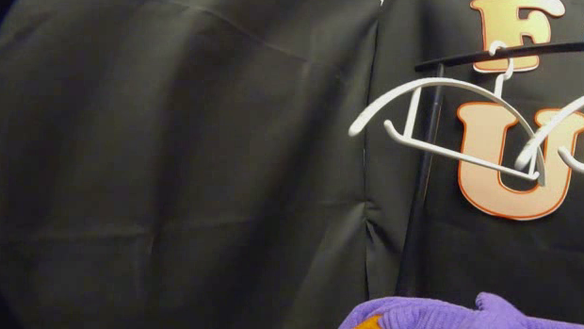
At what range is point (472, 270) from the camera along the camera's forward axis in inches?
23.84

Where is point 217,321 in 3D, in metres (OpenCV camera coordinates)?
(-0.179, 0.328, 0.503)

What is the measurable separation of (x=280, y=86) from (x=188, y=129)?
236mm

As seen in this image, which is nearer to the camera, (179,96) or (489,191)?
(179,96)

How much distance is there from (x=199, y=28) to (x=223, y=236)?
405mm

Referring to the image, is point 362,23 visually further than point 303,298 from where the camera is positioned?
Yes

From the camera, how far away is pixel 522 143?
544 millimetres

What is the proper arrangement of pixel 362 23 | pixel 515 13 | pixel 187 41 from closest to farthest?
pixel 187 41
pixel 515 13
pixel 362 23

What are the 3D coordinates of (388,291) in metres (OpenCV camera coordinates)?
(0.251, 0.424, 0.774)

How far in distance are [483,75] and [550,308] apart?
0.711 metres

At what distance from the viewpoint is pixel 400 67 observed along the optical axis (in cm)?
80.6

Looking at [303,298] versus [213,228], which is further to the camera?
[303,298]

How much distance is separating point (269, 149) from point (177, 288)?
1.154ft

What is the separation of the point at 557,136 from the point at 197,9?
31.48 inches

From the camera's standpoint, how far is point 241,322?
1.785 feet

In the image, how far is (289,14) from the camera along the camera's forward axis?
2.000ft

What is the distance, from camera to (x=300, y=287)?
67.0cm

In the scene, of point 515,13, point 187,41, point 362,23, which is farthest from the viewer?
point 362,23

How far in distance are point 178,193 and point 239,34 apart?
333mm

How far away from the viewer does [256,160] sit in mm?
593

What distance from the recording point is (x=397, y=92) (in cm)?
25.0

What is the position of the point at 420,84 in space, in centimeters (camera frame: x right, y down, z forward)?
(11.7, -8.8, 25.8)

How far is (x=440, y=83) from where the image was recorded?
26.2cm
